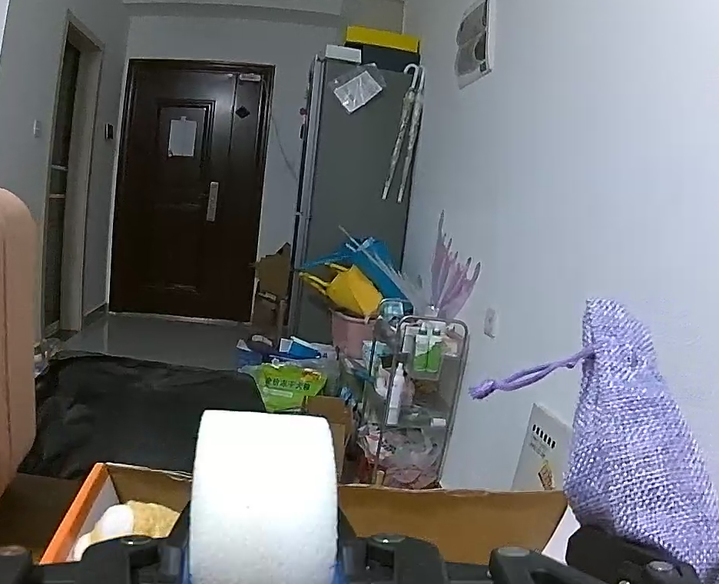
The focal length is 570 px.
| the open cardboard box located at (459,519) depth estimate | 36.0 cm |
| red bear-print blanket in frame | N |
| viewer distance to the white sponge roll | 10.4 cm |
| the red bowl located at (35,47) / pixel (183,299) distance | No red bowl in view |
